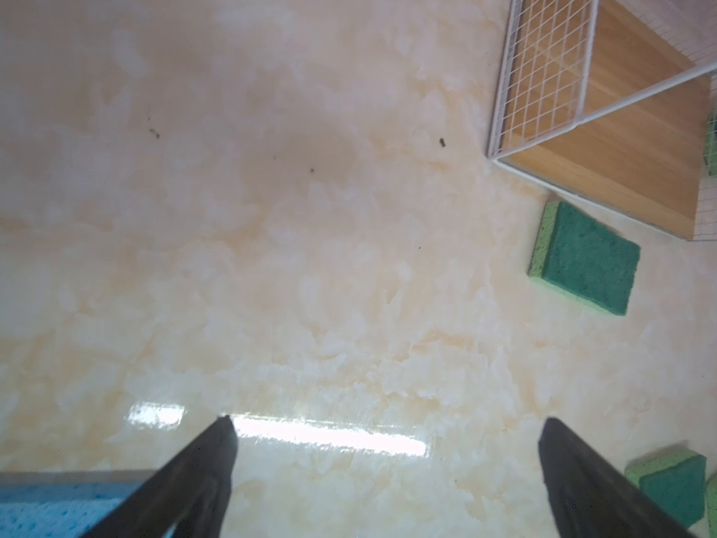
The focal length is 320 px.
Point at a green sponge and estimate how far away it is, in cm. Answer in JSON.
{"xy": [583, 258], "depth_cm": 28.9}
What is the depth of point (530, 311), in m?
0.29
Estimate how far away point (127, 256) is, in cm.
17.9
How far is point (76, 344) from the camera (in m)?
0.17
